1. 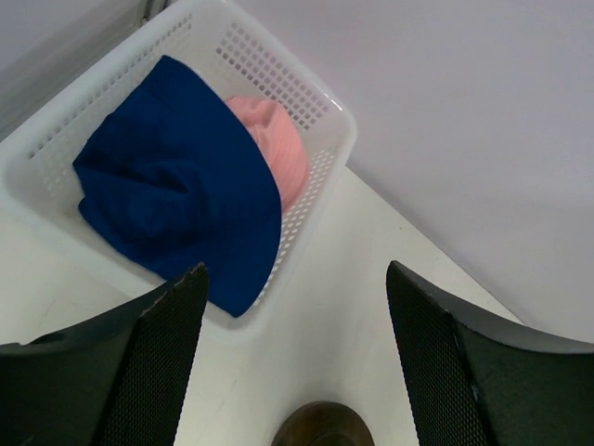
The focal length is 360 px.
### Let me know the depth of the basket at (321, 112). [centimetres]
49.6

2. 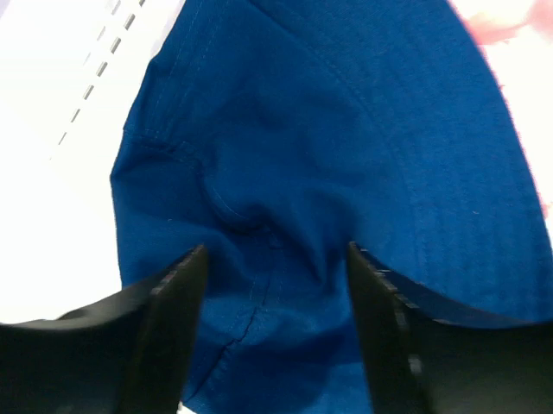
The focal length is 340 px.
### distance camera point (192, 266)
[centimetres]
12.3

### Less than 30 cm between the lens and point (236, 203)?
yes

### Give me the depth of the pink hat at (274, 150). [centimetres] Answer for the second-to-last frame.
43.8

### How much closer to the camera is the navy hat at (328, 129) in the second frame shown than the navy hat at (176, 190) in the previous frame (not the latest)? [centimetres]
21.2

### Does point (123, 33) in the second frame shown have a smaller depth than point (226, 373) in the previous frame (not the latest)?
yes

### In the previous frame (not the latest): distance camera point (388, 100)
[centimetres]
49.5

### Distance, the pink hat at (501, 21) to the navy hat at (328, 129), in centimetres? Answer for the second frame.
9.0

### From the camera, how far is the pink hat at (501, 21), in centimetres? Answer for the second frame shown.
14.5

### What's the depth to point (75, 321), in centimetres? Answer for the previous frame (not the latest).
36.2

